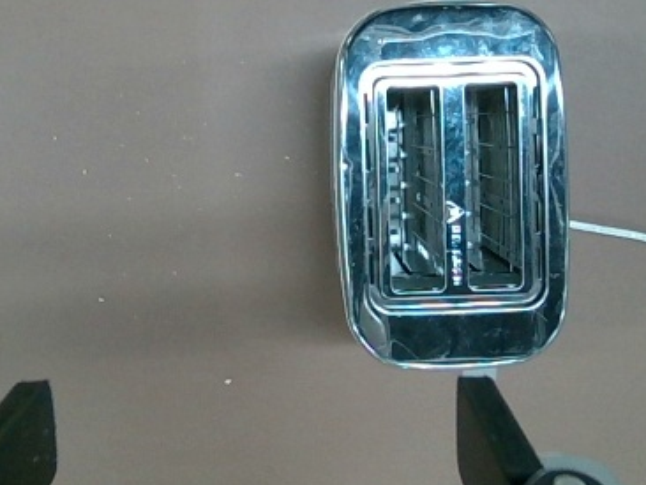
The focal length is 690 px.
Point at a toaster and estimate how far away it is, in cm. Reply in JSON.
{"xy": [452, 184], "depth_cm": 45.4}
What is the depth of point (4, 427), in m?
0.127
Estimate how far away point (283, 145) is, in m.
0.635
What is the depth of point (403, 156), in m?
0.474
